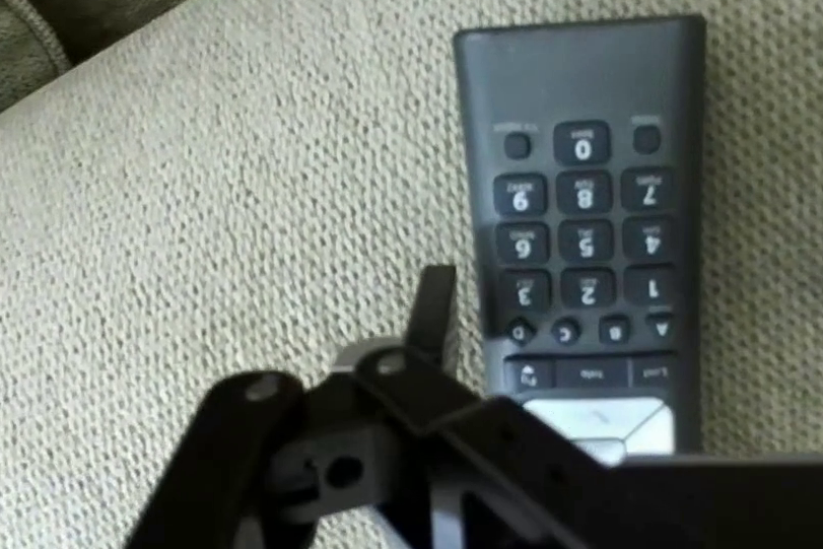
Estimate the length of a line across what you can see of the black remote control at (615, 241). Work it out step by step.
Physical size ≈ 4.4 cm
Endpoints: (476, 251), (699, 236)
Size in the image = sqrt((699 - 476)^2 + (251 - 236)^2) = 224 px
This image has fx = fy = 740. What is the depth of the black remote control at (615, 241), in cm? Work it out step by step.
Depth = focal length * physical size / size in the image = 740 * 4.4 / 224 = 14.5 cm
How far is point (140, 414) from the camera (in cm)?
19.2
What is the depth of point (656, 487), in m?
0.086
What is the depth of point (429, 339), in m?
0.129
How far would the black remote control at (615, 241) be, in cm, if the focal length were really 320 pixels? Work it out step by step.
Depth = focal length * physical size / size in the image = 320 * 4.4 / 224 = 6.3 cm
